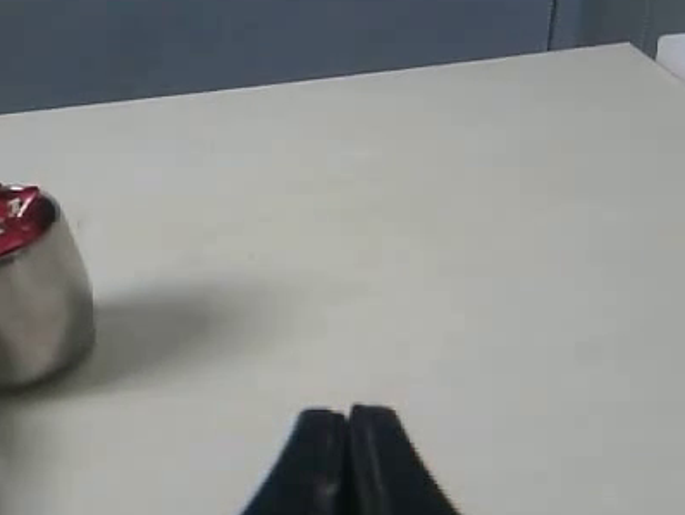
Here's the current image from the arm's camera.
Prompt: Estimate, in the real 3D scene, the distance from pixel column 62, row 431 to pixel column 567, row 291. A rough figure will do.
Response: 255 millimeters

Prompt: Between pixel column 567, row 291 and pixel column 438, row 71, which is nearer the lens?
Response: pixel column 567, row 291

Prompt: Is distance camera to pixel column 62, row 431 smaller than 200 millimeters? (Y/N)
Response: N

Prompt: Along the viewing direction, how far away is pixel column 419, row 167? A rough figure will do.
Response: 555 millimeters

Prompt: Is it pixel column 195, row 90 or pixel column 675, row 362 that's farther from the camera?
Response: pixel column 195, row 90

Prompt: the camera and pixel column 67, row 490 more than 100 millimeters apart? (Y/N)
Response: Y

